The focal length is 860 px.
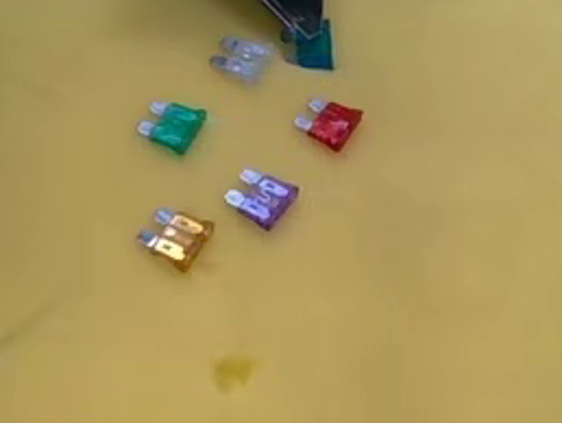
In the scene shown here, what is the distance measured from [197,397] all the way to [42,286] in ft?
0.180

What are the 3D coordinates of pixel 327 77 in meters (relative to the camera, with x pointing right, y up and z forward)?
(0.016, 0.047, 0.308)

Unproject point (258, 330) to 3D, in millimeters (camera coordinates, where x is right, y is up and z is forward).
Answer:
(-7, -34, 245)

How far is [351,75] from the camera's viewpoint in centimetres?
31.1

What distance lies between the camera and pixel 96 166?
10.49 inches

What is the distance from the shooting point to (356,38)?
322 millimetres

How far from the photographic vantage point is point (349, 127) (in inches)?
11.48

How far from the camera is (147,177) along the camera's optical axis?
0.268 m

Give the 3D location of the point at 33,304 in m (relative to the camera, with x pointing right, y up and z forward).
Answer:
(-0.070, -0.026, 0.235)

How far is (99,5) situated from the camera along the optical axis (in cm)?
30.5

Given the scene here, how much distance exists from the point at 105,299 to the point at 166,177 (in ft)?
0.157

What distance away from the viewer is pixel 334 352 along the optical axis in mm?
246

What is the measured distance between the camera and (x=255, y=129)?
0.944 feet

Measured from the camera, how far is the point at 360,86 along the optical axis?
0.309m
